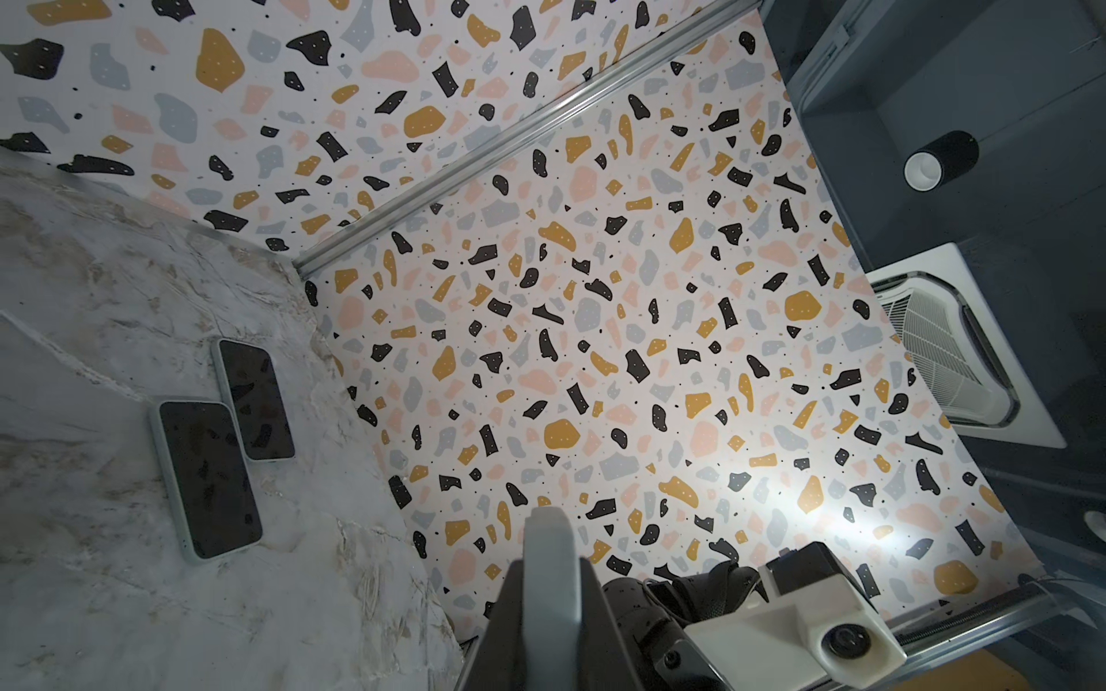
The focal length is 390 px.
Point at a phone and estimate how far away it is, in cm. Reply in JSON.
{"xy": [243, 363], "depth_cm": 48.1}
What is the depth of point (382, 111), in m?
0.544
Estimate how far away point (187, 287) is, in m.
0.465
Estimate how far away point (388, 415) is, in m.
0.748
